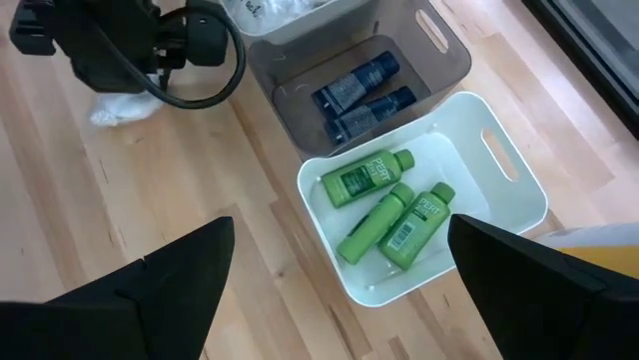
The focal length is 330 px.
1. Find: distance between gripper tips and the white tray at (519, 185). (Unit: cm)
~26.4 centimetres.
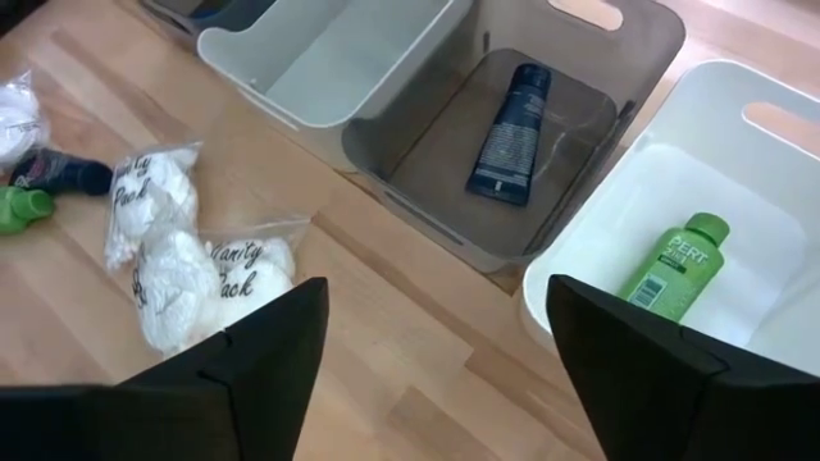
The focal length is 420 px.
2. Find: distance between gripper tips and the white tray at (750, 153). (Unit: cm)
~27.6 centimetres.
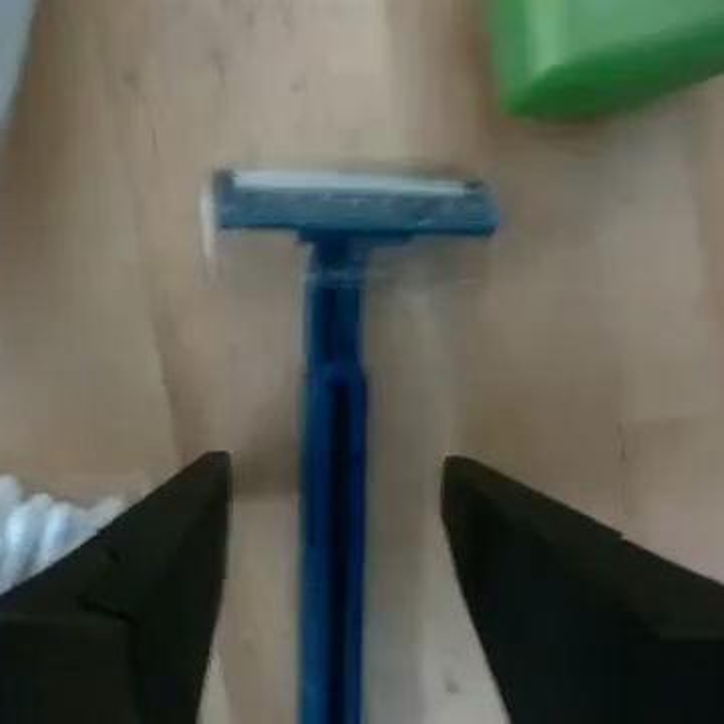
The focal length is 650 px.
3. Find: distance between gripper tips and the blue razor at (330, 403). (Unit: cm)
~1.4 centimetres.
